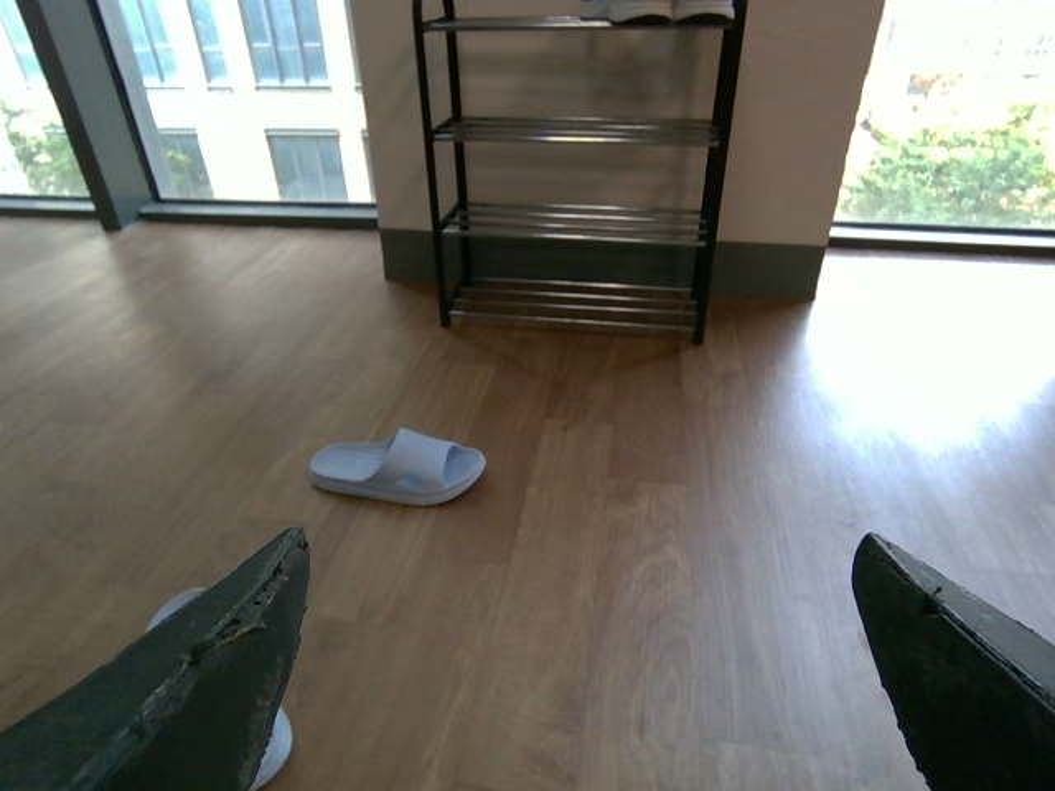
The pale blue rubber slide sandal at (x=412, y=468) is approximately 97 millimeters in width.
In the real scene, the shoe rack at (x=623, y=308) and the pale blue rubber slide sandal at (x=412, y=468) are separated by 671 millimeters, point to point.
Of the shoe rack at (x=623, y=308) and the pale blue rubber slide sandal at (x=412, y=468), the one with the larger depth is the shoe rack.
